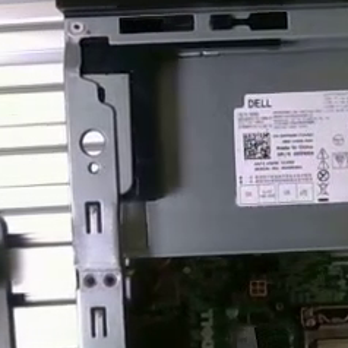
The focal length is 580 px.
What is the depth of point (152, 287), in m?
0.366
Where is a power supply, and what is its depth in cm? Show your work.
Position in the image: (312, 150)
Edge pixels: (303, 44), (312, 248)
Size in pixels = sqrt((312 - 303)**2 + (248 - 44)**2) = 204 px
True size ~ 7.8 cm
Depth = focal length * true size / size in pixels = 580 * 7.8 / 204 = 22.2 cm
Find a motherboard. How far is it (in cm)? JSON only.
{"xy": [226, 310], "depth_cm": 36.5}
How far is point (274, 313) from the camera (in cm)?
37.0
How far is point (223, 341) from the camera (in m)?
0.371
